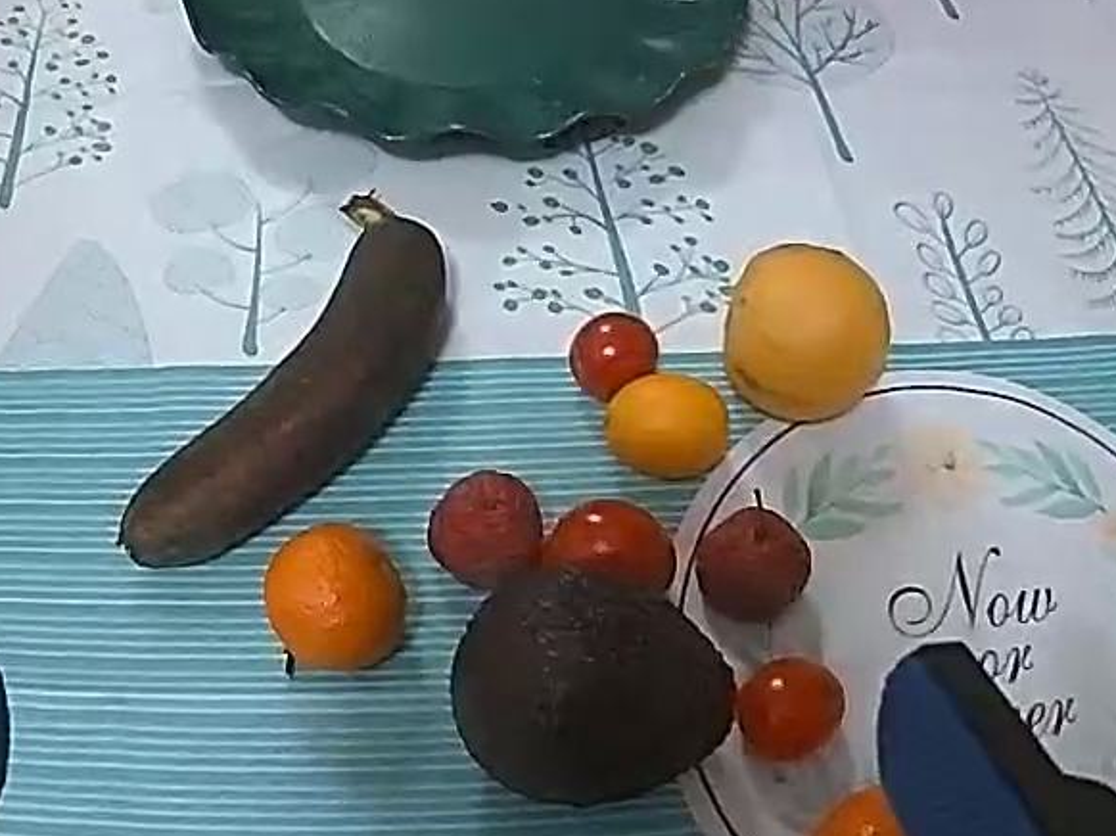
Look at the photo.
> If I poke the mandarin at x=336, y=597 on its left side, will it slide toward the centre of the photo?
yes
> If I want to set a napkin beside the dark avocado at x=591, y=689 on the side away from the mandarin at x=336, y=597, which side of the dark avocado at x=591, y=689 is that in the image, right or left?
right
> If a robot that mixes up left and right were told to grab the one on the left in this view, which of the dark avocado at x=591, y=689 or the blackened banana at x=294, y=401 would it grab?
the dark avocado
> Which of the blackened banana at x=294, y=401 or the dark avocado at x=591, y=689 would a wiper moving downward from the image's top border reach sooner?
the blackened banana
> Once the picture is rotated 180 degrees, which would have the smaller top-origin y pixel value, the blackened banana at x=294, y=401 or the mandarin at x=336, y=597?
the mandarin
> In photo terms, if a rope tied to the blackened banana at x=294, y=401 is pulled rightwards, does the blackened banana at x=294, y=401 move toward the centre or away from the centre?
toward the centre
